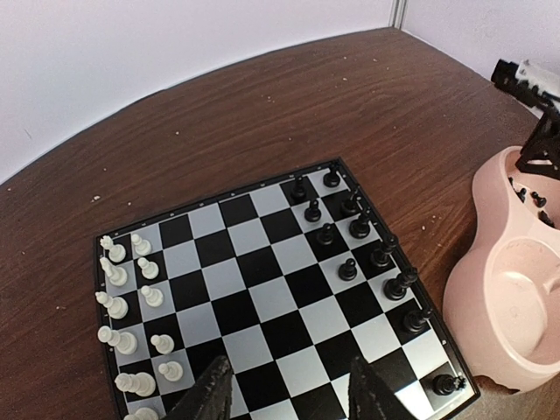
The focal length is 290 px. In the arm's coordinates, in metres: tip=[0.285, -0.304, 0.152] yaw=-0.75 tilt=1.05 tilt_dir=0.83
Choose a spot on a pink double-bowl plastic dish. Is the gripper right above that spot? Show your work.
Pink double-bowl plastic dish: at (502, 290)
Going straight down, the gripper lands at: (291, 387)
Error right in the image ≈ 0.210 m
Error up in the image ≈ 0.070 m
Image right, in the arm's axes = (cos(yaw), sin(yaw)) = (cos(-0.75), sin(-0.75)) = (0.732, -0.682)
Image up, in the arm's axes = (-sin(yaw), cos(yaw)) = (0.682, 0.732)
Move = error right × image right + error up × image up = 0.210 × (0.732, -0.682) + 0.070 × (0.682, 0.732) = (0.201, -0.092) m
Target = tip + move = (0.285, -0.304) + (0.201, -0.092) = (0.486, -0.396) m
Distance to move = √(0.201² + (-0.092)²) = 0.221 m
Lined up (within 0.02 m)? 0.221 ≥ 0.02, so no
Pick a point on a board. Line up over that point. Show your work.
Board: at (255, 295)
Going straight down, the gripper lands at: (291, 387)
Error right in the image ≈ -0.031 m
Error up in the image ≈ 0.074 m
Image right, in the arm's axes = (cos(yaw), sin(yaw)) = (cos(-0.75), sin(-0.75)) = (0.732, -0.682)
Image up, in the arm's axes = (-sin(yaw), cos(yaw)) = (0.682, 0.732)
Move = error right × image right + error up × image up = -0.031 × (0.732, -0.682) + 0.074 × (0.682, 0.732) = (0.028, 0.075) m
Target = tip + move = (0.285, -0.304) + (0.028, 0.075) = (0.313, -0.229) m
Distance to move = √(0.028² + 0.075²) = 0.080 m
Lined up before the move (within 0.02 m)? 0.080 ≥ 0.02, so no
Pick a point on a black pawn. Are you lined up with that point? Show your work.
Black pawn: at (311, 213)
Going straight down, the gripper lands at: (291, 387)
Error right in the image ≈ 0.017 m
Error up in the image ≈ 0.150 m
Image right, in the arm's axes = (cos(yaw), sin(yaw)) = (cos(-0.75), sin(-0.75)) = (0.732, -0.682)
Image up, in the arm's axes = (-sin(yaw), cos(yaw)) = (0.682, 0.732)
Move = error right × image right + error up × image up = 0.017 × (0.732, -0.682) + 0.150 × (0.682, 0.732) = (0.115, 0.098) m
Target = tip + move = (0.285, -0.304) + (0.115, 0.098) = (0.400, -0.206) m
Distance to move = √(0.115² + 0.098²) = 0.151 m
Lined up (within 0.02 m)? 0.151 ≥ 0.02, so no
